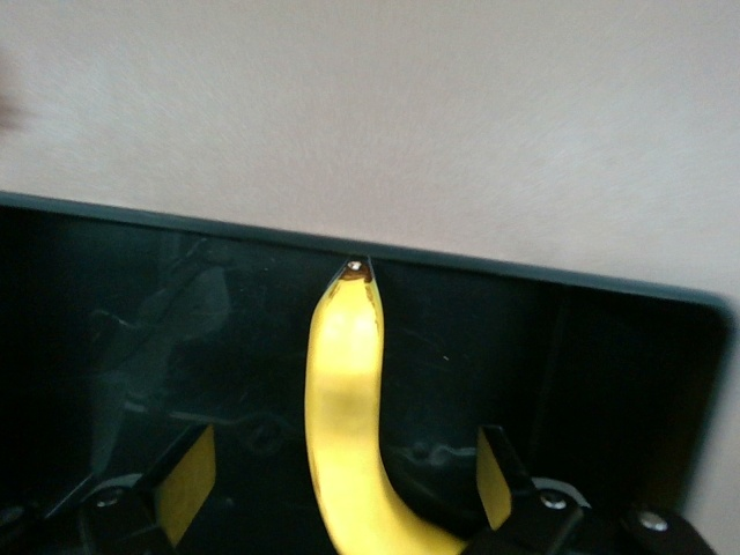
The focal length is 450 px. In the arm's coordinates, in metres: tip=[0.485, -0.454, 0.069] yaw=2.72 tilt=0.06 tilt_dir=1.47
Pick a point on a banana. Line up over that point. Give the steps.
Banana: at (348, 429)
Where the gripper would land: (349, 411)
Error right in the image ≈ -0.001 m
Error up in the image ≈ -0.008 m
Image right, in the arm's axes = (cos(yaw), sin(yaw)) = (cos(2.72), sin(2.72)) = (-0.912, 0.409)
Image up, in the arm's axes = (-sin(yaw), cos(yaw)) = (-0.409, -0.912)
Move = error right × image right + error up × image up = -0.001 × (-0.912, 0.409) + (-0.008) × (-0.409, -0.912) = (0.004, 0.007) m
Goal = tip + move = (0.485, -0.454) + (0.004, 0.007) = (0.489, -0.447) m
Distance to move = √(0.004² + 0.007²) = 0.008 m
Lined up before the move (within 0.02 m)? 0.008 < 0.02, so yes
